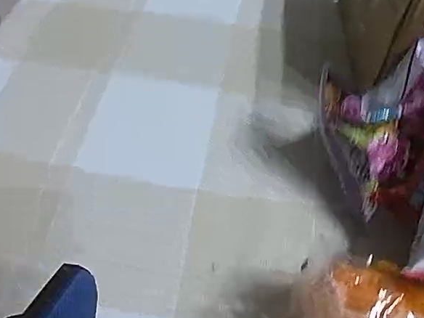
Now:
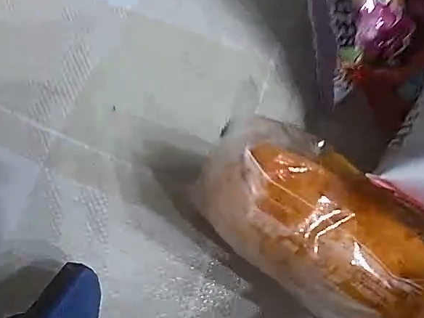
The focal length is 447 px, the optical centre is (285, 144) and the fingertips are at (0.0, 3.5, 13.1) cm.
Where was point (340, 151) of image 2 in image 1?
[382, 257]
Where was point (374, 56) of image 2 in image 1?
[386, 179]
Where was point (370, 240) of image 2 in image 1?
[416, 308]
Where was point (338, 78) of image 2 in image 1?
[365, 205]
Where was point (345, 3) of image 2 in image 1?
[356, 152]
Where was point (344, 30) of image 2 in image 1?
[360, 171]
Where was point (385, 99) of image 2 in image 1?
[402, 209]
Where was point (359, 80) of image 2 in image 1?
[380, 200]
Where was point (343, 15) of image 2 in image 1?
[357, 160]
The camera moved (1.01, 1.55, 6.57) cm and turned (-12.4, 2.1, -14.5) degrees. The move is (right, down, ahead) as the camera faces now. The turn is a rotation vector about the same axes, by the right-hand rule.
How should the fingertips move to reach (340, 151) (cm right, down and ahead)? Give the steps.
In image 1: (382, 257)
Lens distortion: too large to triangulate
Depth by eye ≈ 18.0 cm
Right of the camera = (x - centre x) × depth / focal length = (340 - 285) × 18.0 / 447 = 2.2 cm
Down from the camera = (y - centre y) × depth / focal length = (151 - 144) × 18.0 / 447 = 0.3 cm
From the fingertips = (right, down, depth) - fingertips = (2.2, 0.3, 18.0) - (0.0, 3.5, 13.1) = (2.2, -3.2, 4.9) cm
Between the fingers? no
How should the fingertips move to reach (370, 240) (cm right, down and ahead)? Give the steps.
In image 1: (416, 308)
Lens distortion: too large to triangulate
Depth by eye ≈ 12.6 cm
Right of the camera = (x - centre x) × depth / focal length = (370 - 285) × 12.6 / 447 = 2.4 cm
Down from the camera = (y - centre y) × depth / focal length = (240 - 144) × 12.6 / 447 = 2.7 cm
From the fingertips = (right, down, depth) - fingertips = (2.4, 2.7, 12.6) - (0.0, 3.5, 13.1) = (2.4, -0.8, -0.5) cm
Between the fingers? maybe
